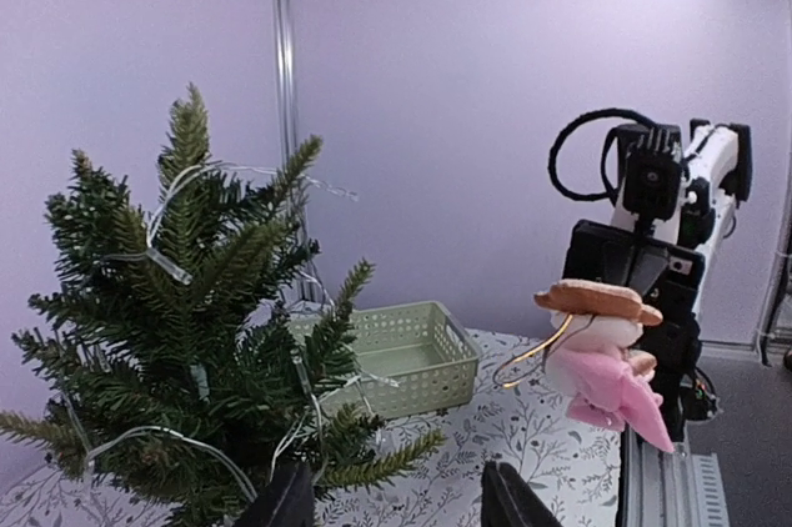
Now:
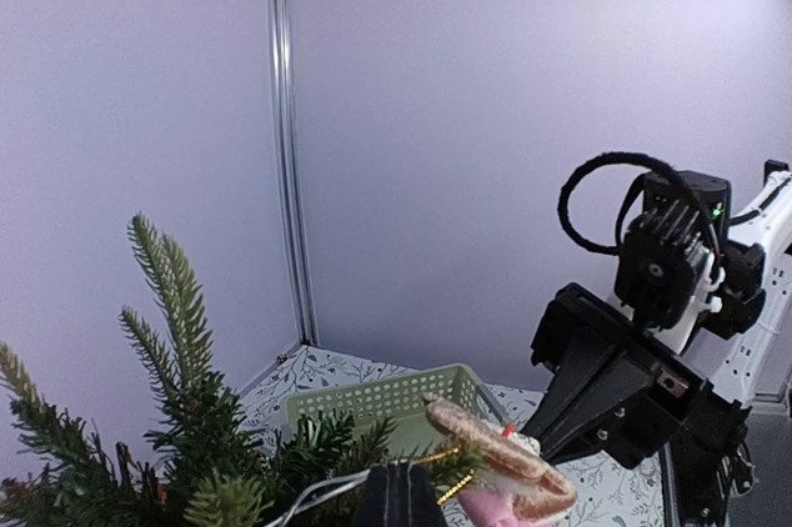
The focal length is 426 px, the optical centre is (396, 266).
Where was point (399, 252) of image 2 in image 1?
[384, 212]
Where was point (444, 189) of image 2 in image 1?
[421, 153]
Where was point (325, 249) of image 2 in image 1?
[322, 213]
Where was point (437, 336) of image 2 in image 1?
[420, 289]
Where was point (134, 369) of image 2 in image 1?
hidden
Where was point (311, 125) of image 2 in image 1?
[310, 105]
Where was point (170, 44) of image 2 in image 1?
[191, 33]
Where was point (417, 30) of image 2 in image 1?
[397, 20]
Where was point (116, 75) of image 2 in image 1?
[147, 55]
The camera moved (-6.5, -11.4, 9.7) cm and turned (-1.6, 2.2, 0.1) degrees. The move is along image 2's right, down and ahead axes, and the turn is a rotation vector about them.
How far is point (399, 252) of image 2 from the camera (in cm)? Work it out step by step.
In image 1: (384, 212)
Lens distortion: small
Without the rotation = (384, 212) rotated by (1.6, -2.2, -0.1) degrees = (367, 200)
Parallax in y = 200 - 252 = -52 px
Pixels from centre = 200 - 266 = -66 px
Depth = (focal length * move down - pixels from centre * move ahead) / parallax = (426 * (-11.4) - (-66) * 9.7) / (-52) = (-4856.4 - (-640.2)) / (-52) = -4216.2 / (-52) = 81.1 cm
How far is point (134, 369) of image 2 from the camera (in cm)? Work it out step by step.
In image 1: hidden, so can't triangulate
Depth ~ 53.3 cm
